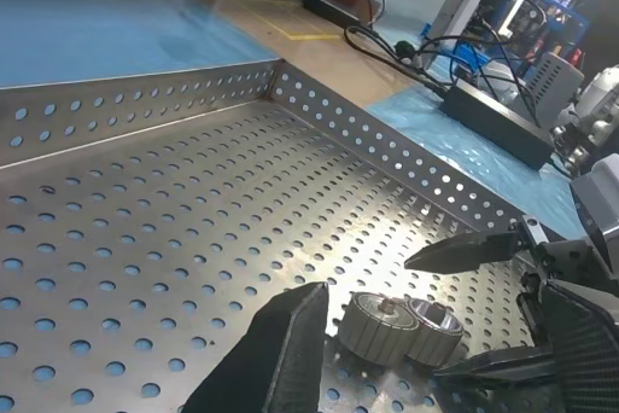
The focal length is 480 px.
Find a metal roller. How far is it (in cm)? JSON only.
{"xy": [378, 327], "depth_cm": 22.3}
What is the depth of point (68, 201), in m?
0.21
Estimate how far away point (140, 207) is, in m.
0.24
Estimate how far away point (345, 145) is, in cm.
44.2
